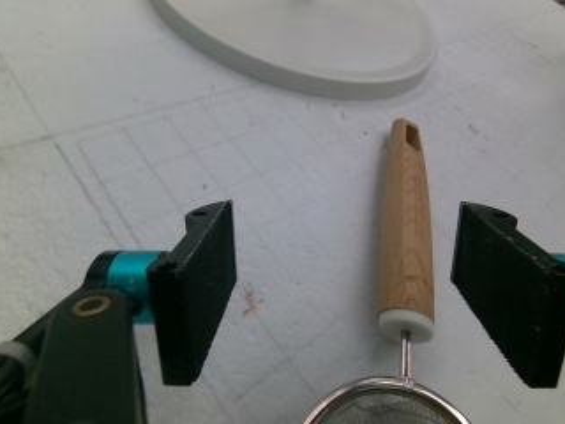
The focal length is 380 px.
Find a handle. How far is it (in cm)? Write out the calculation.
Position in the image: (406, 269)
Edge pixels: (381, 229), (431, 231)
Size in pixels = √((431 − 381)² + (231 − 229)²) = 50 px
Physical size ≈ 2.0 cm
Depth = focal length × physical size / size in pixels = 380 × 2.0 / 50 = 15.2 cm
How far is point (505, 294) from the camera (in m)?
0.082
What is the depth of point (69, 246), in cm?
13.0
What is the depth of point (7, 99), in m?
0.158
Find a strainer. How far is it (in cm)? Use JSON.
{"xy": [378, 400], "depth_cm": 12.1}
